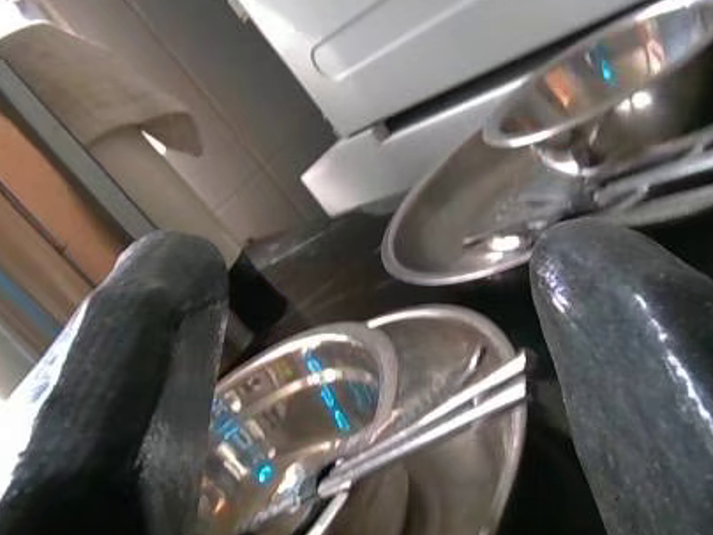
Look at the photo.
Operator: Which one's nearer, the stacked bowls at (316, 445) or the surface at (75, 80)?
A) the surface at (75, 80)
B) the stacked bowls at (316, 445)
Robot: B)
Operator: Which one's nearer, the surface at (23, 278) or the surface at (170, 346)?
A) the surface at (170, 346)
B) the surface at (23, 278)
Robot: A)
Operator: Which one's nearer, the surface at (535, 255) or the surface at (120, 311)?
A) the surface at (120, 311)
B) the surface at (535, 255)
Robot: A)
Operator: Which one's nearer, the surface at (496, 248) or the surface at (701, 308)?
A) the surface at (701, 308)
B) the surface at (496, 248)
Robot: A)
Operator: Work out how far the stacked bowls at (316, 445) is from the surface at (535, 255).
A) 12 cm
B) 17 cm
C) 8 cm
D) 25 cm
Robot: B)
